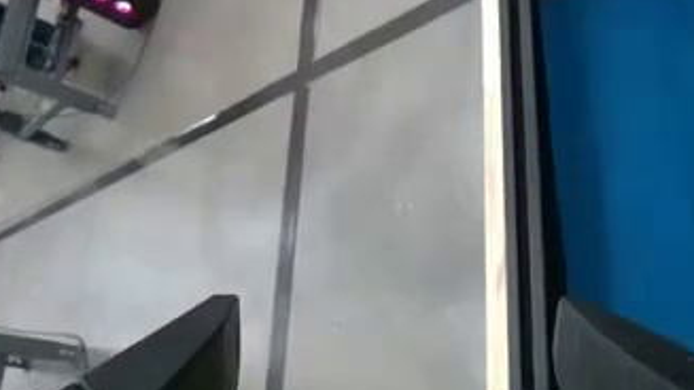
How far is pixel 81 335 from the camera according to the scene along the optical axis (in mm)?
2837

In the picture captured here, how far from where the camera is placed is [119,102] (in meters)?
3.298

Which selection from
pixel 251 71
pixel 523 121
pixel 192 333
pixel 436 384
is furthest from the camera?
pixel 251 71

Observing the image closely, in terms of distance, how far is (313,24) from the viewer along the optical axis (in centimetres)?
219.2

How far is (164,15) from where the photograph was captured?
3196 millimetres

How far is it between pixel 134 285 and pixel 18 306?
1.298 m

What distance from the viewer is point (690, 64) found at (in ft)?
0.945

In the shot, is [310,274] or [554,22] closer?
[554,22]

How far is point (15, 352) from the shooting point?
263.7 cm

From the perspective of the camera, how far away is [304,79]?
83.75 inches

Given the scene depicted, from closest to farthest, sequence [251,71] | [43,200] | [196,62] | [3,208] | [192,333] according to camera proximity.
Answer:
[192,333] < [251,71] < [196,62] < [43,200] < [3,208]

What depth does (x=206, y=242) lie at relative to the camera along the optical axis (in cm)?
229.1

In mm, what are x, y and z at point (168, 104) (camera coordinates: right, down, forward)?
(-738, -372, 2861)

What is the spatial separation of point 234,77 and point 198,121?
243 mm

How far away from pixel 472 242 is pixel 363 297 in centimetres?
33.3

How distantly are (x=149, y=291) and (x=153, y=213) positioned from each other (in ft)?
1.073

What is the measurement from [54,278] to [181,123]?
1146 mm

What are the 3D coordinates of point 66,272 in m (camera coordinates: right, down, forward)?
(-1.297, 0.359, 3.172)

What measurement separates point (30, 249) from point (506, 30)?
3.747 metres

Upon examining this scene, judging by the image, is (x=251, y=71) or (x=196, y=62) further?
(x=196, y=62)

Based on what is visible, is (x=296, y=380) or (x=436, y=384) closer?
(x=436, y=384)

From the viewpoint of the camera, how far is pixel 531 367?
0.929 feet

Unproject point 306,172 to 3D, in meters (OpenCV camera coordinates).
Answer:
(-0.116, -0.063, 1.969)
